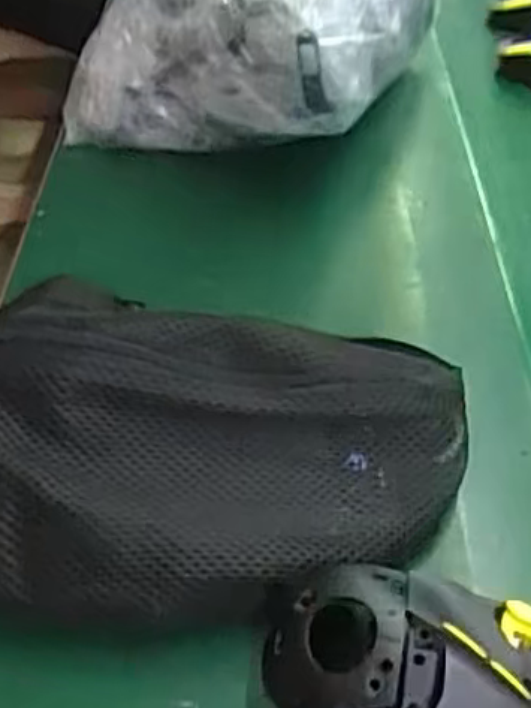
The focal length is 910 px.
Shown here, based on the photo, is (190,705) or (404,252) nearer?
(190,705)

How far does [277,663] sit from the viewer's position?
1.203ft

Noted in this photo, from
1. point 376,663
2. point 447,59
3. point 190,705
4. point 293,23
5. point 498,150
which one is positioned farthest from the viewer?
point 447,59

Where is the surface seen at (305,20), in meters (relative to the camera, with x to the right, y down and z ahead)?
(0.023, -0.191, 0.515)

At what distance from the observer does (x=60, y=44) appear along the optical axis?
1346 mm

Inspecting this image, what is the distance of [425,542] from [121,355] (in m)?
0.154

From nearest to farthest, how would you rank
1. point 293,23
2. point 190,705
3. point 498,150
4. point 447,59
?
1. point 190,705
2. point 293,23
3. point 498,150
4. point 447,59

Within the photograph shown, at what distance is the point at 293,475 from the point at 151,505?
0.063 meters

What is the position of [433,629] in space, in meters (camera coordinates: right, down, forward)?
(0.057, 0.094, 0.324)

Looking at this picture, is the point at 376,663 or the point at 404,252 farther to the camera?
the point at 404,252

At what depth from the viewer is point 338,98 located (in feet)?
1.802

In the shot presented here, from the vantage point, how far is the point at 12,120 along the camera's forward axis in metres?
1.711

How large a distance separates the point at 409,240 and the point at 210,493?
0.257m

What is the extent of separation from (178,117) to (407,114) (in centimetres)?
20.4

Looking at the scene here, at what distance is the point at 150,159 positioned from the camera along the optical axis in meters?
0.649

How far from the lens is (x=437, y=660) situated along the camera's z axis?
0.321 metres

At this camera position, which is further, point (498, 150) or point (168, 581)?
point (498, 150)

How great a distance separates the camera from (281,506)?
0.393 metres

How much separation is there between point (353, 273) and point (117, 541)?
26.9cm

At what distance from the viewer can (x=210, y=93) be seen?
1.929 ft

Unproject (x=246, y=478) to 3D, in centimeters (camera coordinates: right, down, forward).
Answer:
(-0.8, 5.3, 39.4)

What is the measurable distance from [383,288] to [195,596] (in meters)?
0.249

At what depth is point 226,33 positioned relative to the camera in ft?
1.825
